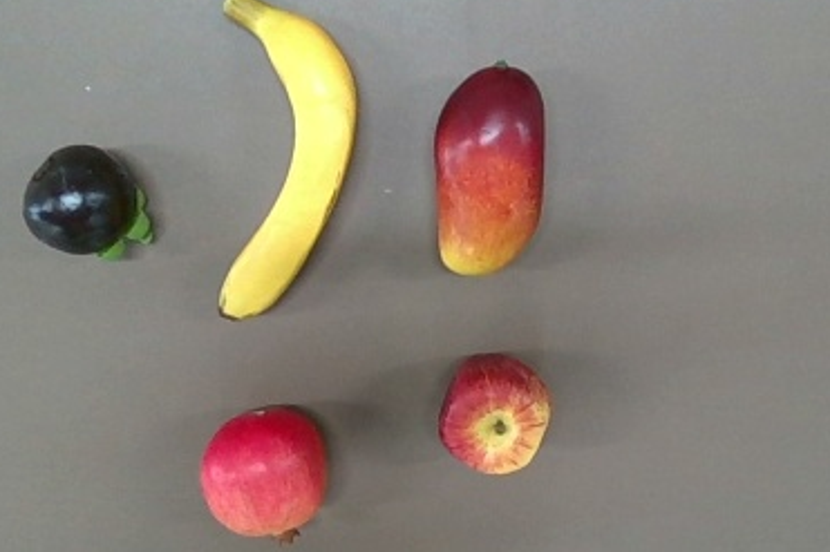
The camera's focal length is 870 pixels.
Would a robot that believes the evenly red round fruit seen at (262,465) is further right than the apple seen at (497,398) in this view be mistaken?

Yes

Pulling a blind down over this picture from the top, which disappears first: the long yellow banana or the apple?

The long yellow banana

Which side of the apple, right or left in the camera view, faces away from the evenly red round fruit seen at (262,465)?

Right

